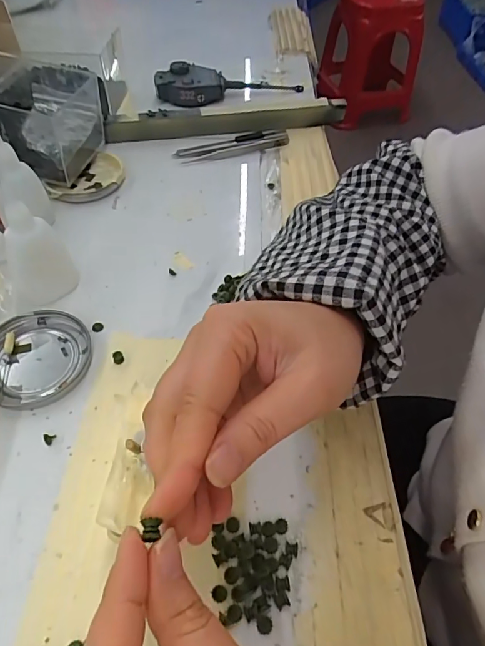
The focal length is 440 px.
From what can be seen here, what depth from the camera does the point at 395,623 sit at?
22.2 centimetres

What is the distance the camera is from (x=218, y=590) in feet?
0.74

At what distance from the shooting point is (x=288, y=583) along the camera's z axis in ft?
0.74

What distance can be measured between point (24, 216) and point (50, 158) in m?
0.14

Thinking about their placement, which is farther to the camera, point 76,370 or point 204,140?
point 204,140

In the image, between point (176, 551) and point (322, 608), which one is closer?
point (176, 551)

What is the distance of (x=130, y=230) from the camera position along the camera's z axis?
403mm

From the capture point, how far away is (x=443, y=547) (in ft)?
1.03

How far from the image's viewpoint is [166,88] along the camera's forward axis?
1.766 feet

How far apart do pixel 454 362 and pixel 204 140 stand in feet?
1.33

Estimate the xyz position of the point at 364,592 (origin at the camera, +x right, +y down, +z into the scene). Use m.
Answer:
(0.063, 0.140, 0.229)

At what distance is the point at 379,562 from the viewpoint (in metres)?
0.24

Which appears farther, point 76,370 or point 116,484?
point 76,370

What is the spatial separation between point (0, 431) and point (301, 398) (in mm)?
207

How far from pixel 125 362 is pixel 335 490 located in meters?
0.16

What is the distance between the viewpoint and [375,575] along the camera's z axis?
0.23m

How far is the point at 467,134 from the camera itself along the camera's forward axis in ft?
1.08

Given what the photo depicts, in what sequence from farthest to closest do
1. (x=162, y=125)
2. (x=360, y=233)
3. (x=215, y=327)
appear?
(x=162, y=125), (x=360, y=233), (x=215, y=327)

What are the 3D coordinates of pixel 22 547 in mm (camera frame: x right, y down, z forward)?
(-121, 124, 236)

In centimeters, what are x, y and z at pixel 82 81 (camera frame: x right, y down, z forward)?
(-15.8, -23.7, 42.4)

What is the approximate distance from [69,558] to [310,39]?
0.75 meters

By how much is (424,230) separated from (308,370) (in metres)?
0.17

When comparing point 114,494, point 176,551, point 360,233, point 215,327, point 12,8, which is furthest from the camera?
point 12,8
